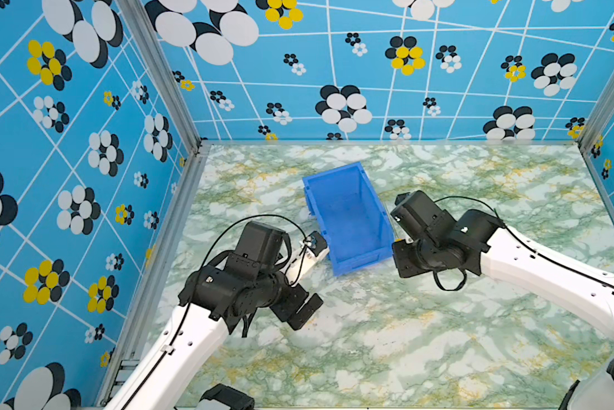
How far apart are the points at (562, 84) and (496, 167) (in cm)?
28.0
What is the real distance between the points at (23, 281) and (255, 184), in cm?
55.0
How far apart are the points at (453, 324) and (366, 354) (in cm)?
19.9
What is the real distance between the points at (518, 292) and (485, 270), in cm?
43.4
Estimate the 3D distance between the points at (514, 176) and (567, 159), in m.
0.18
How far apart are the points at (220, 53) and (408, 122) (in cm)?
54.8
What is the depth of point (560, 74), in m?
1.08
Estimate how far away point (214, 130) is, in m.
1.24
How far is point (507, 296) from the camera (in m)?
0.92
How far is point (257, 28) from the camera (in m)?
0.99
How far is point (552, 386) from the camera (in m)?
0.80
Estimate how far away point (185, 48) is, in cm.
102.3
